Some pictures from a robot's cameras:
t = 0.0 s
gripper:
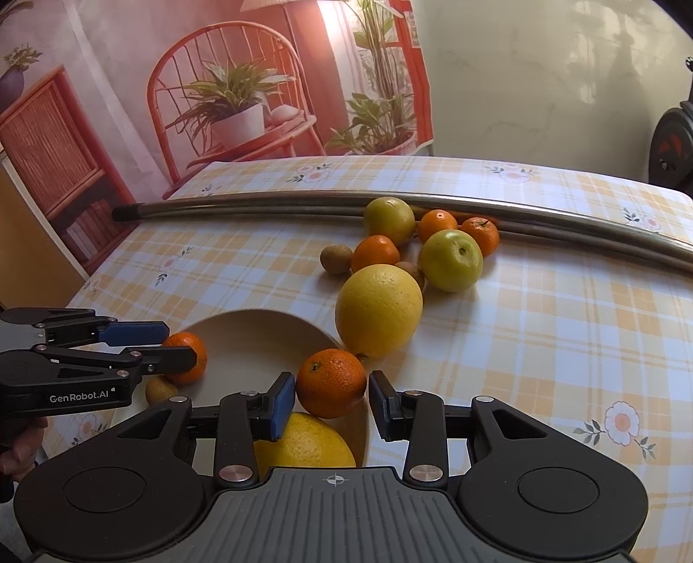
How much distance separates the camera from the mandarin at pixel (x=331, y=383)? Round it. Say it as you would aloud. Five inches.
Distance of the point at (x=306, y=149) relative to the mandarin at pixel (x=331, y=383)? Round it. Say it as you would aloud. Thirty-four inches.
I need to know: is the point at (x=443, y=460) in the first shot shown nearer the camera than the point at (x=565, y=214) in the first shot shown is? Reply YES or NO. YES.
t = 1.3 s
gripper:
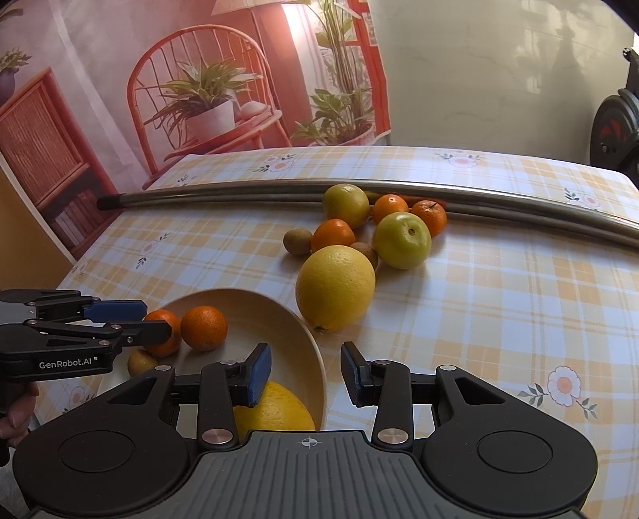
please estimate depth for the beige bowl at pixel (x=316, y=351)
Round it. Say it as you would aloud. Seven inches.
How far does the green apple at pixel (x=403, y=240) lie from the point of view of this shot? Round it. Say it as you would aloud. Nine inches.
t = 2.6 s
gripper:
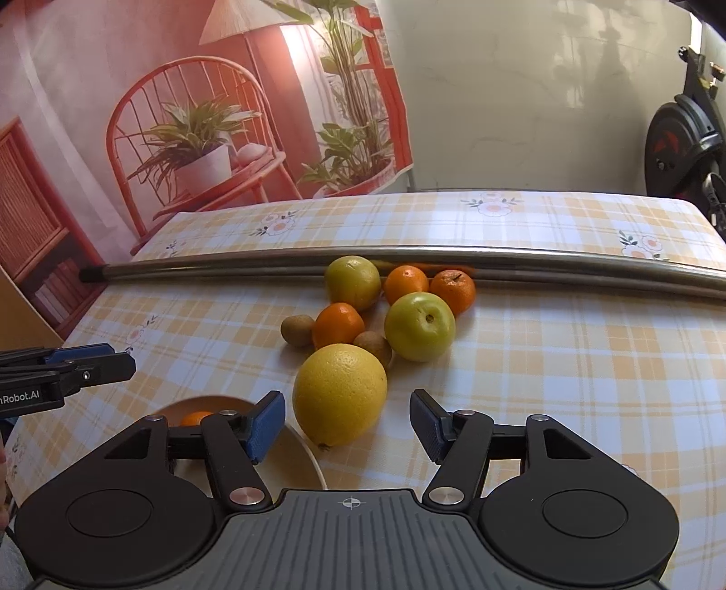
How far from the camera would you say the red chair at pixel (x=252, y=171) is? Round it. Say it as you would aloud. Thirty-one inches.
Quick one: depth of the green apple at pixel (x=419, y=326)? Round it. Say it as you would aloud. Eight inches.
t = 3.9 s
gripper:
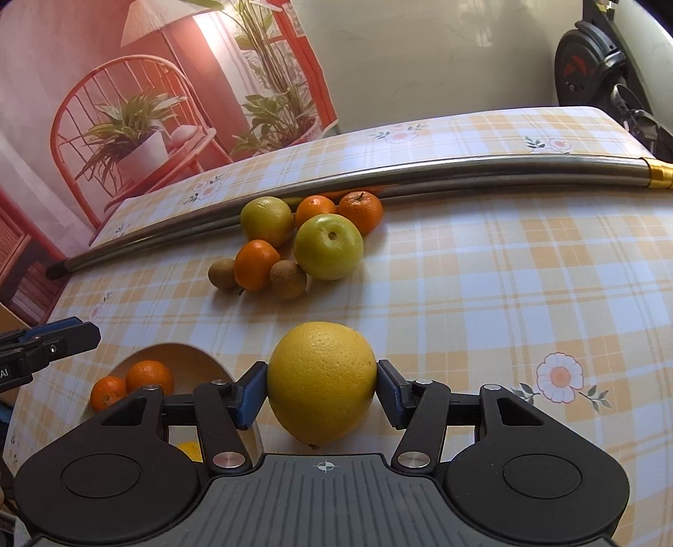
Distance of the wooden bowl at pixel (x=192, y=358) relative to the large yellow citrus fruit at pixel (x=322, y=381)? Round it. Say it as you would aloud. Five inches.
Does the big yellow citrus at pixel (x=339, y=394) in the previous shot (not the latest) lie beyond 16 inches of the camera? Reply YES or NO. NO.
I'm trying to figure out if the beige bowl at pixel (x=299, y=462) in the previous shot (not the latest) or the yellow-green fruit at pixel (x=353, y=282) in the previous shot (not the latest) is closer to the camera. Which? The beige bowl.
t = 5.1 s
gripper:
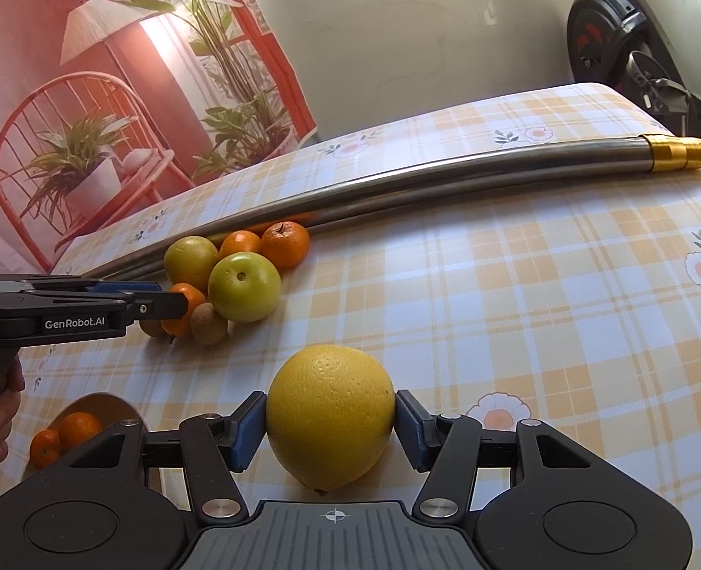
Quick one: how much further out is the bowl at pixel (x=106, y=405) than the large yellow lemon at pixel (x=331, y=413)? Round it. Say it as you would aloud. Four inches.
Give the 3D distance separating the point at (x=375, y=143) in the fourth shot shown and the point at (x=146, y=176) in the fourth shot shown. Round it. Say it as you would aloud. Twenty-five inches.
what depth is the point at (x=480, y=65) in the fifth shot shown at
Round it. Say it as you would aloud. Forty-four inches.
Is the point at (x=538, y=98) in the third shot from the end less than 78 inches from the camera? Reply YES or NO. YES.
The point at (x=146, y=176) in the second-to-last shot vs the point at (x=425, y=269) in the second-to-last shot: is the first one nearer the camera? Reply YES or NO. NO.
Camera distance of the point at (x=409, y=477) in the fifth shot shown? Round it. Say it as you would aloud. Six inches.
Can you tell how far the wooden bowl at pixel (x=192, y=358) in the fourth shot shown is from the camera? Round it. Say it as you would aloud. Eight inches.
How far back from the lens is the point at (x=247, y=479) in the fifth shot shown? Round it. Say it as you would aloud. Seven inches.
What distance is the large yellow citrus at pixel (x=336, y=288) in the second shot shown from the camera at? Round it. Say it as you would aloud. Eight inches.
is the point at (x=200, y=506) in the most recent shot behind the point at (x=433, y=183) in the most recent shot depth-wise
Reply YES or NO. NO.
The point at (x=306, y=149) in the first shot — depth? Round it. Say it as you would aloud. Thirty-three inches.
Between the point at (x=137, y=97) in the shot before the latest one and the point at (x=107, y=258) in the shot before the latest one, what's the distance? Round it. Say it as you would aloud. Nineteen inches.
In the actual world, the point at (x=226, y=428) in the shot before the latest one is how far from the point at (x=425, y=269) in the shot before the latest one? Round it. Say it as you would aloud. Seven inches.
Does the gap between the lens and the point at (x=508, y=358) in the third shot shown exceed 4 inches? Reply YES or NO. YES.
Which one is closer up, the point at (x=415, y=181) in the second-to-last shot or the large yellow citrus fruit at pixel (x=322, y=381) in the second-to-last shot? The large yellow citrus fruit at pixel (x=322, y=381) in the second-to-last shot.
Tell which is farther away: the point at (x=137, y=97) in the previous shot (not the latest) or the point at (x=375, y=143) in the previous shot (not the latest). The point at (x=137, y=97) in the previous shot (not the latest).
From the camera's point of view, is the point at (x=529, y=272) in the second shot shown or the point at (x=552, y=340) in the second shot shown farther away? The point at (x=529, y=272) in the second shot shown.
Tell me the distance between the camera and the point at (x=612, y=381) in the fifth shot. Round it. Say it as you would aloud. Six inches.
